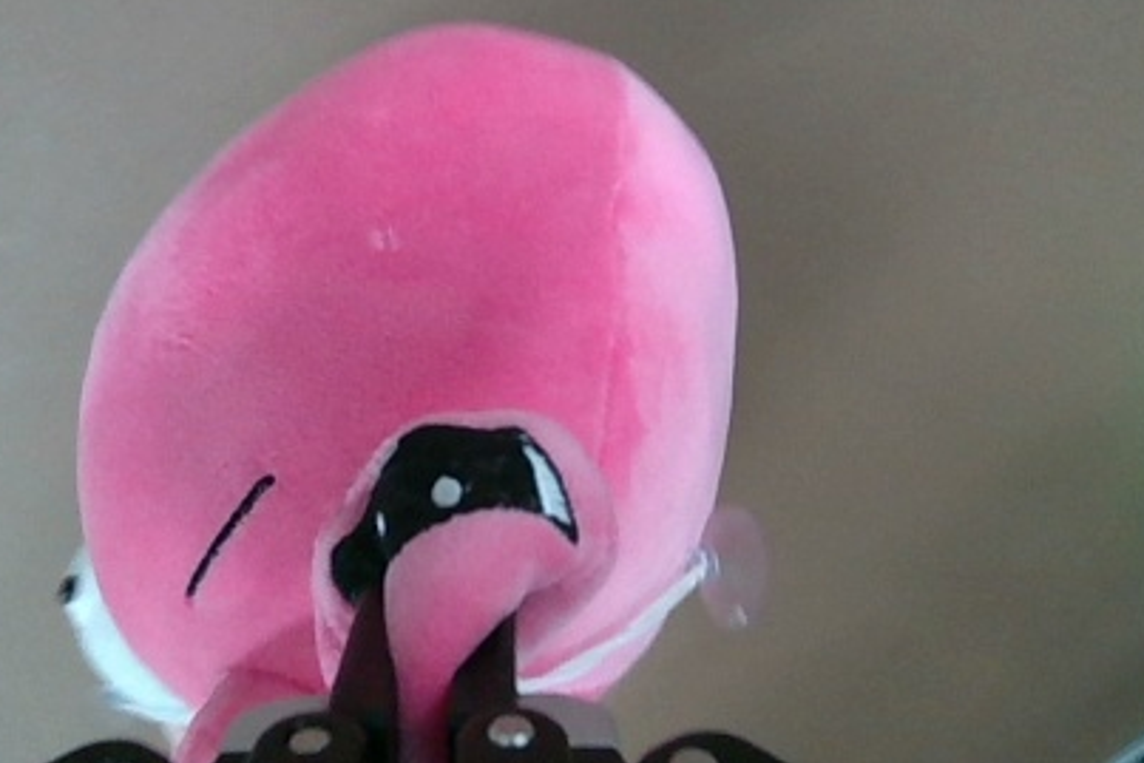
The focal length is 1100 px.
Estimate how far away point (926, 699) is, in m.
0.76
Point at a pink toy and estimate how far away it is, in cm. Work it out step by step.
Pixel: (466, 239)
Edges: (87, 389), (720, 470)
Apparent span = √((720 − 87)² + (470 − 389)²) = 638 px
Physical span ≈ 11.5 cm
Depth = focal length × physical span / apparent span = 1100 × 11.5 / 638 = 19.8 cm
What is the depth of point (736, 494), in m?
0.68
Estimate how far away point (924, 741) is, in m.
0.78
